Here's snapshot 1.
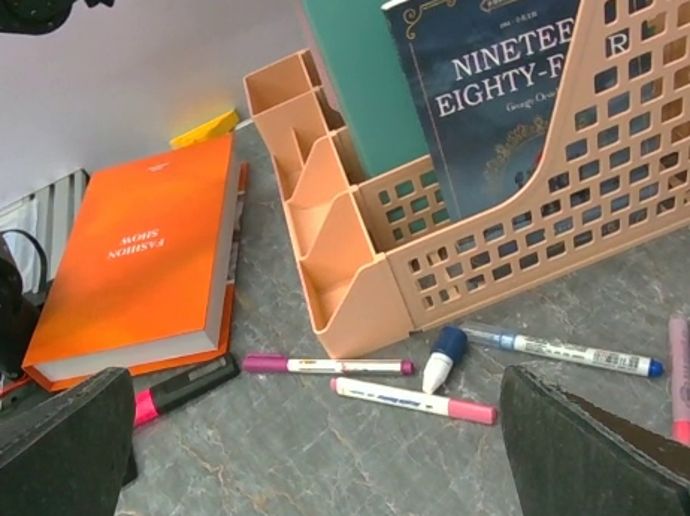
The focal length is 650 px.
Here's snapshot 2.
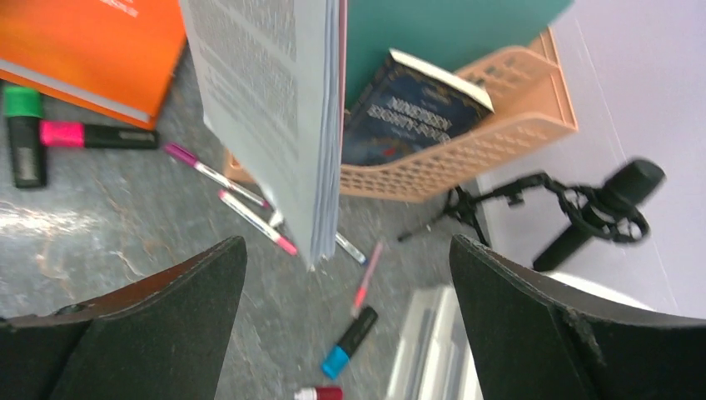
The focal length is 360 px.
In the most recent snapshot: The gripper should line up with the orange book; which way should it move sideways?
left
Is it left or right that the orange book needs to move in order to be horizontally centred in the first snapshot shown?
right
